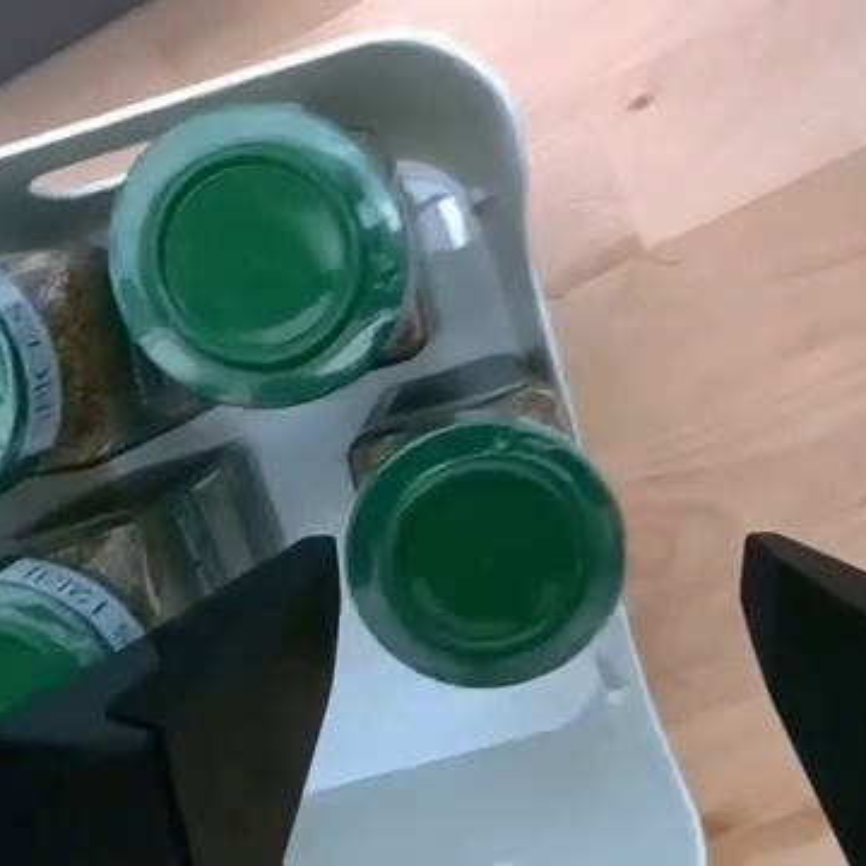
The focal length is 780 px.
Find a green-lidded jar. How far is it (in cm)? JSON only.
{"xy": [265, 265], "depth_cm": 11.2}
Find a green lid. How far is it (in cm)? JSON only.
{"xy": [484, 528], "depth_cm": 10.5}
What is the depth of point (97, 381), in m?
0.143
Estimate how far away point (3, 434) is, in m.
0.118
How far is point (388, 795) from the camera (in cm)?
23.7
